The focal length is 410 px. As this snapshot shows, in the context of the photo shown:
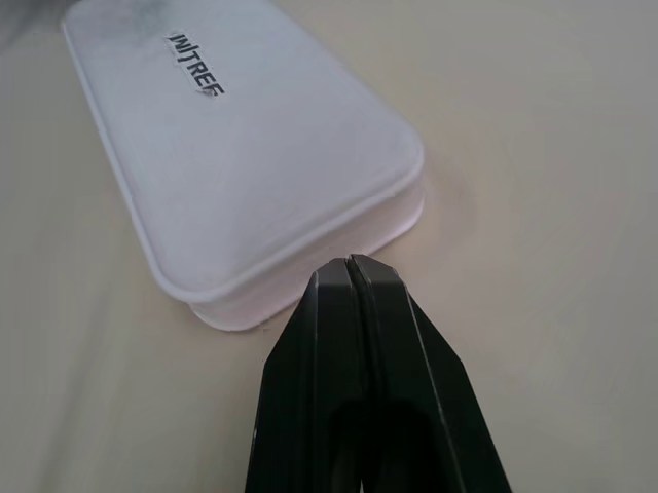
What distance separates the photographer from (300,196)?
4.30 inches

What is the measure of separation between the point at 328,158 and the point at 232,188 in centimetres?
2.8

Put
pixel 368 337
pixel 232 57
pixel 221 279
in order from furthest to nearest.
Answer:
pixel 232 57 → pixel 221 279 → pixel 368 337

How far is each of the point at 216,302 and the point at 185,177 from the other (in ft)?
0.14

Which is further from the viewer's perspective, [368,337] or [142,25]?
[142,25]

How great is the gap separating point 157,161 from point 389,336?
0.322 feet

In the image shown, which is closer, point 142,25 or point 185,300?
point 185,300

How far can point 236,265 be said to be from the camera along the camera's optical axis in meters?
0.10

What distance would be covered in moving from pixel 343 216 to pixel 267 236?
0.067 feet

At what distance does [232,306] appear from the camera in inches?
4.26

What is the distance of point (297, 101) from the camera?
130 mm

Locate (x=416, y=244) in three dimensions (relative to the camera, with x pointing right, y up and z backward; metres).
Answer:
(0.030, 0.000, -0.129)

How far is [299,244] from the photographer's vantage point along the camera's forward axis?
0.10 meters

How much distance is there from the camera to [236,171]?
118 millimetres

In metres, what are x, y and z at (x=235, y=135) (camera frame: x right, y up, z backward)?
(-0.027, 0.035, -0.126)

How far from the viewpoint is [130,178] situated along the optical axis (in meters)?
0.13

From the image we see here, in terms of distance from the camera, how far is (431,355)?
0.200 ft

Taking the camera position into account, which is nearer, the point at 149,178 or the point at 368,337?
the point at 368,337

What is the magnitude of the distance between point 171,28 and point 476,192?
139 mm

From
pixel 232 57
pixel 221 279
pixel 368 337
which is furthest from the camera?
pixel 232 57

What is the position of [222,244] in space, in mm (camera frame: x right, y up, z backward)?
(-26, 0, -106)

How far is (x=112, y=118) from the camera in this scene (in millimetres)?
143

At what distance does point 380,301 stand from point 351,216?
0.04 metres
